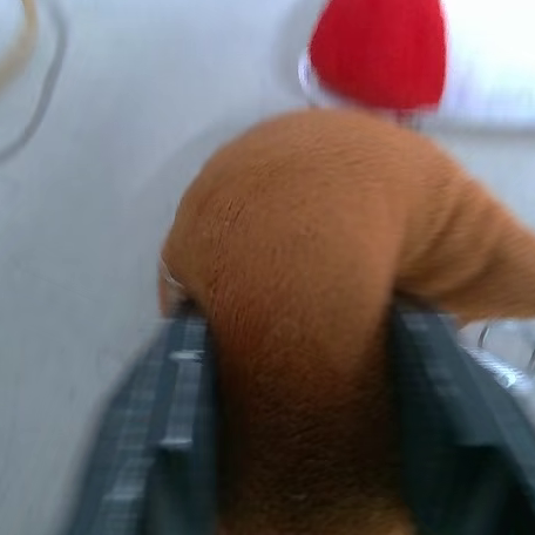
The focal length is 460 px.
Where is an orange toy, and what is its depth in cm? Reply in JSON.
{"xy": [329, 212], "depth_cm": 7.7}
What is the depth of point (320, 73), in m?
0.16
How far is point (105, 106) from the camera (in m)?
0.15
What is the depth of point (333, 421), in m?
0.07
